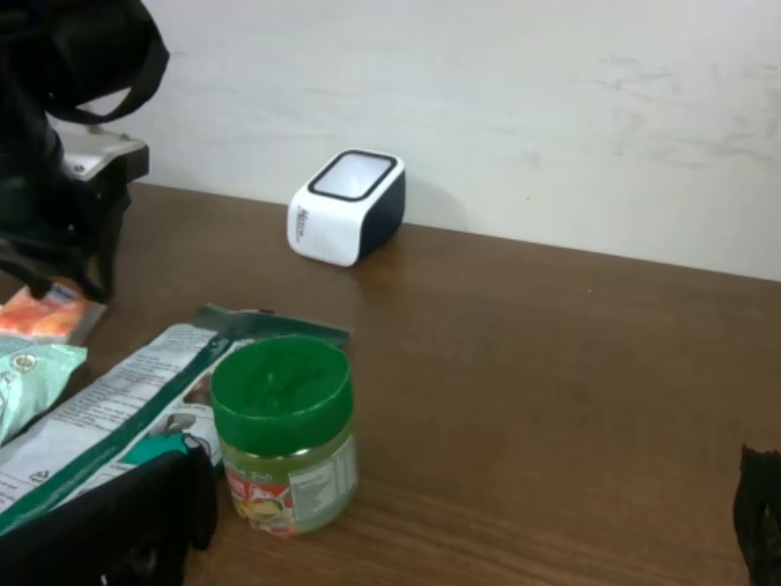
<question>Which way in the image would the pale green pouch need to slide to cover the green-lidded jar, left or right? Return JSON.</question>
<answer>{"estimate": "right"}</answer>
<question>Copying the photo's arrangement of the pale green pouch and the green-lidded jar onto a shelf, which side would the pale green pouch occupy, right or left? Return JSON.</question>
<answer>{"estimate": "left"}</answer>
